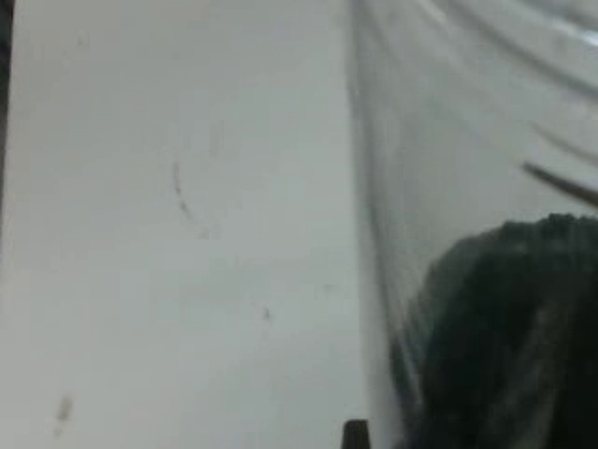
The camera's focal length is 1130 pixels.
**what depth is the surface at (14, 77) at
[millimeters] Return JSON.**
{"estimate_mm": 650}

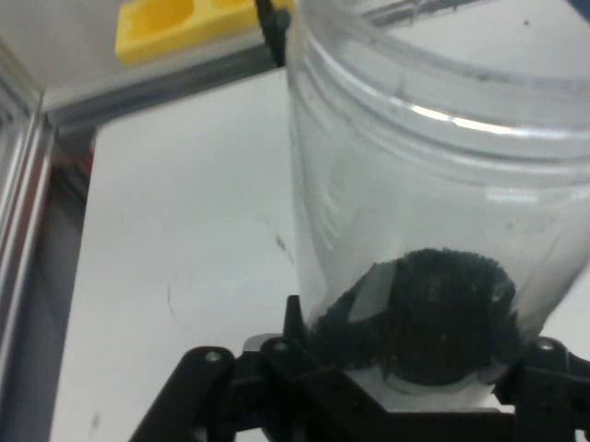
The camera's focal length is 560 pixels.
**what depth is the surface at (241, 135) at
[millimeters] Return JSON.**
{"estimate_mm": 628}

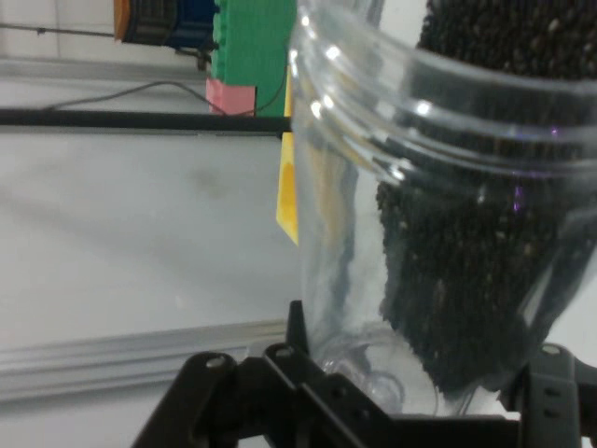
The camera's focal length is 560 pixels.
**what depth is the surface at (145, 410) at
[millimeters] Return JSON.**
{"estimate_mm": 849}

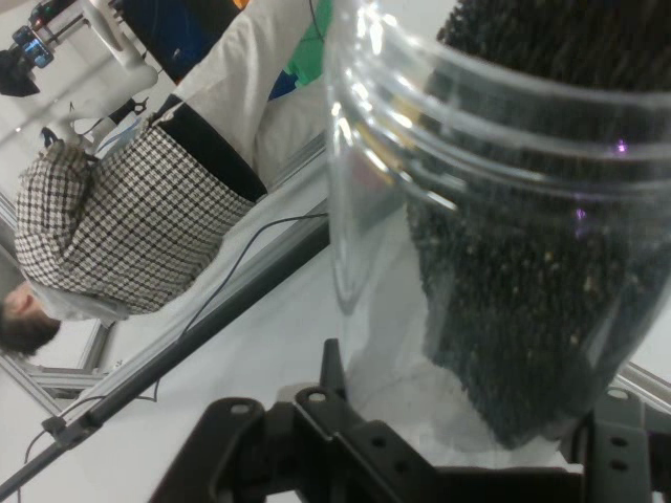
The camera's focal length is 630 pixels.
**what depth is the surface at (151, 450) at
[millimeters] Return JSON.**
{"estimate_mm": 1707}

